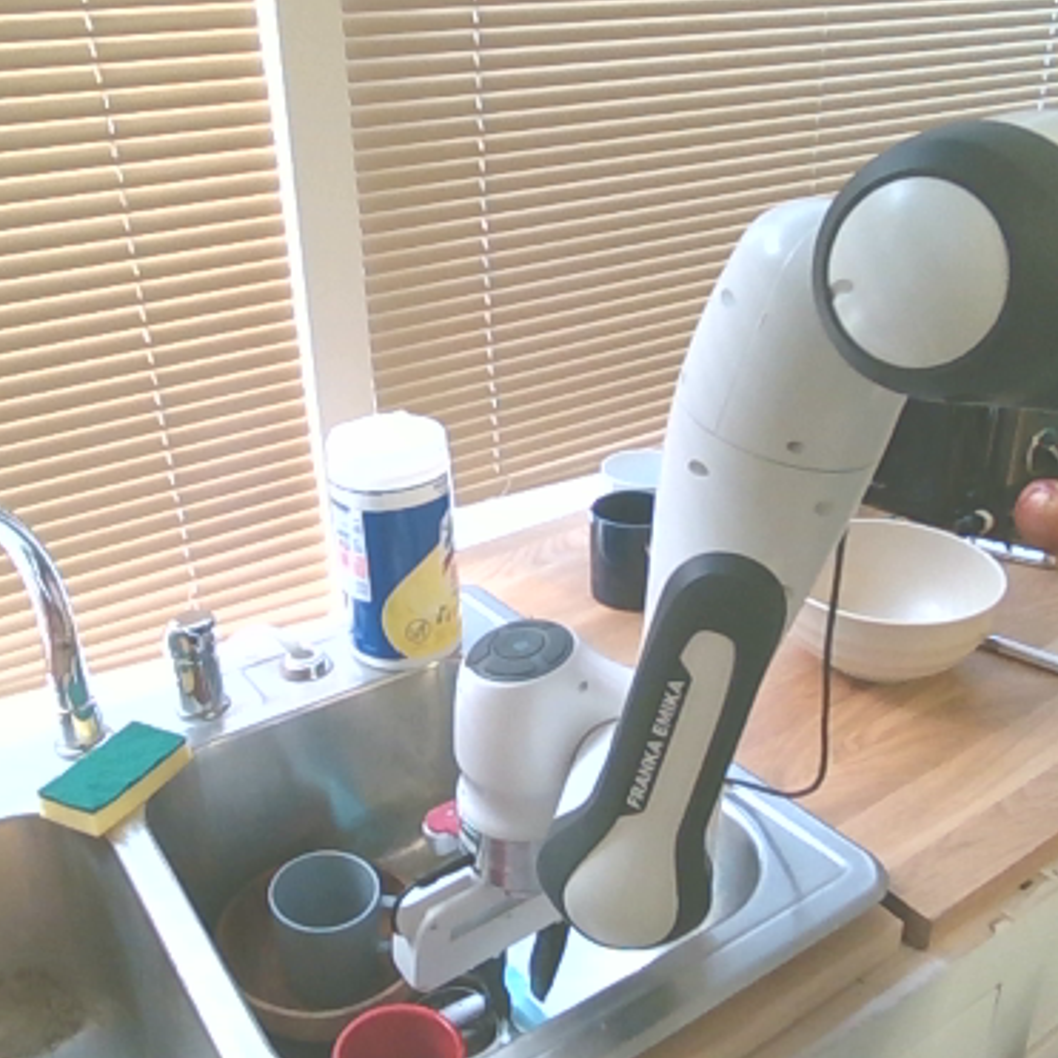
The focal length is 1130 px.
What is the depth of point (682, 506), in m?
0.542
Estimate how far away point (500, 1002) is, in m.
0.851
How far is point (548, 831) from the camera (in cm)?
60.7
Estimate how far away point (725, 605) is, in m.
0.535
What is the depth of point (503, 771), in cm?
70.7
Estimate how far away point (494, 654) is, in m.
0.705
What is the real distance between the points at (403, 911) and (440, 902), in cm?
2.5
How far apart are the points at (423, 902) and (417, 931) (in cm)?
1.8
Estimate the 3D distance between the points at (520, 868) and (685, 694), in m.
0.157
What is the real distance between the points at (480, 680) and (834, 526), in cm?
24.4
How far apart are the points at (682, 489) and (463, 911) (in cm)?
37.2
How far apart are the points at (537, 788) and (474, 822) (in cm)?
6.1
